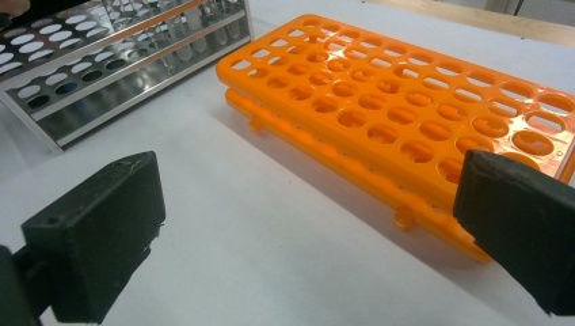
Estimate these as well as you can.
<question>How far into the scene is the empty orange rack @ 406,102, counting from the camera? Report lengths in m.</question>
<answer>Maybe 0.195 m.</answer>
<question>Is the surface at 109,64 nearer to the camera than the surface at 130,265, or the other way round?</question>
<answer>The surface at 130,265, I think.</answer>
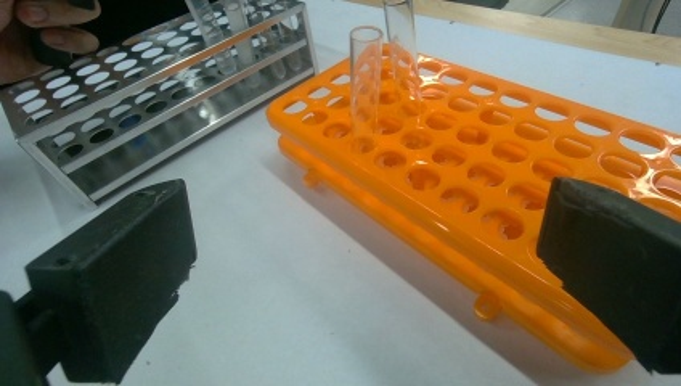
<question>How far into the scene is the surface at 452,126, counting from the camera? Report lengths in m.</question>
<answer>Maybe 0.209 m.</answer>
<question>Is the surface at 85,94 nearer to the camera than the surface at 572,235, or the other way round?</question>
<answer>The surface at 572,235, I think.</answer>
